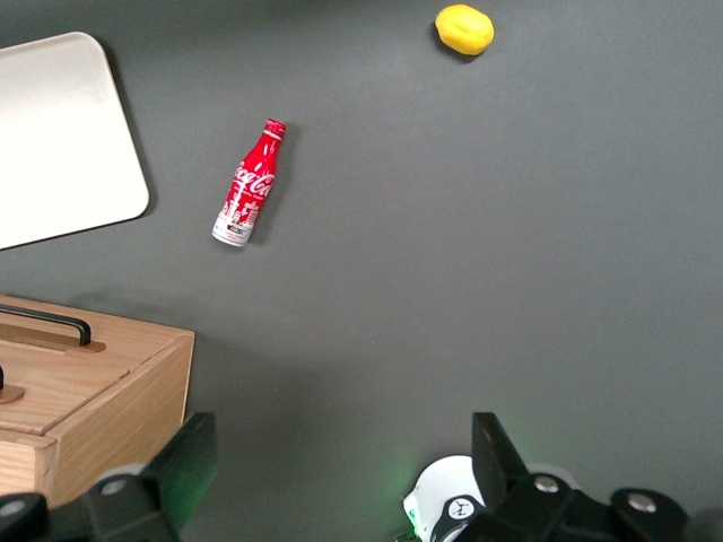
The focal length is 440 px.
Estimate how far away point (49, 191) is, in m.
0.659
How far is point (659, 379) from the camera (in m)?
0.726
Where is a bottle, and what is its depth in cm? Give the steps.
Position in the image: (252, 181)
Endpoints: (226, 242), (278, 121)
Apparent span = sqrt((278 - 226)^2 + (242 - 121)^2) = 132 px
Real span: about 19.1 cm
Distance from the camera = focal length * real span / apparent span = 440 * 19.1 / 132 = 63.7 cm
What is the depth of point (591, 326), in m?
0.709
